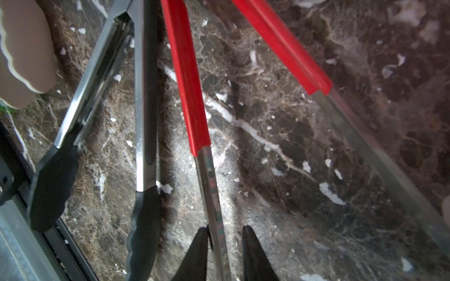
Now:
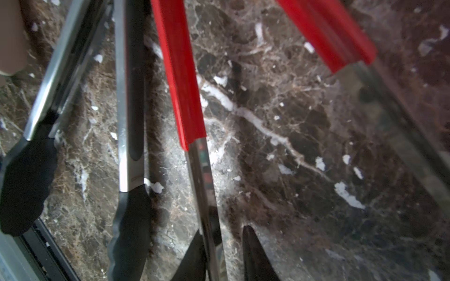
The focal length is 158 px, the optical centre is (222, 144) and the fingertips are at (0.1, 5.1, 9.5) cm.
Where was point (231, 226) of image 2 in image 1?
[232, 222]
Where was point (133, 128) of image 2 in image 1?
[148, 138]
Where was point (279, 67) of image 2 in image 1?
[270, 86]
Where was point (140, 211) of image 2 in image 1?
[153, 209]
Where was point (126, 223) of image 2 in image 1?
[142, 219]
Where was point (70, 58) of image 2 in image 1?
[95, 79]
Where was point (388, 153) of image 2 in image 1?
[361, 158]
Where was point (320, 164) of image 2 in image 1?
[307, 167]
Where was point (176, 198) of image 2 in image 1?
[184, 198]
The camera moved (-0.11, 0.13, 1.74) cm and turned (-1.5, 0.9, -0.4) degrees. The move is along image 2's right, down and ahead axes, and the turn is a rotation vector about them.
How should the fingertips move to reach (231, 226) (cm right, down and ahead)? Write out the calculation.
In image 1: (232, 222)
Lens distortion: small
With the camera's turn undone = (232, 222) rotated by (1.5, -0.9, 0.4) degrees = (229, 217)
Parallax in y = 217 - 226 = -9 px, too small to triangulate
Estimated depth ≈ 11.0 cm
Right of the camera ≈ 0.6 cm
Down from the camera ≈ 5.3 cm
From the fingertips = (right, down, depth) - fingertips = (0.6, 5.3, 11.0) - (0.1, 5.1, 9.5) = (0.5, 0.2, 1.5) cm
Would closing now pinch that exact spot? maybe
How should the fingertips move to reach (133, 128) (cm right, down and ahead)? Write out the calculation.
In image 1: (148, 138)
Lens distortion: small
With the camera's turn undone = (148, 138) rotated by (1.5, -0.9, 0.4) degrees = (145, 133)
Parallax in x = 145 - 133 = 12 px
Pixels from centre = 145 - 222 = -77 px
Depth = (focal length · move right - pixels from centre · move ahead) / parallax = (158 · (-0.11) - (-77) · 1.74) / 12 = (-17.38 - (-133.98)) / 12 = 116.6 / 12 = 9.7 cm
Right of the camera = (x - centre x) · depth / focal length = (133 - 222) · 9.7 / 158 = -5.5 cm
Down from the camera = (y - centre y) · depth / focal length = (128 - 144) · 9.7 / 158 = -1.0 cm
From the fingertips = (right, down, depth) - fingertips = (-5.5, -1.0, 9.7) - (0.1, 5.1, 9.5) = (-5.6, -6.1, 0.2) cm
Would closing now pinch that exact spot? no
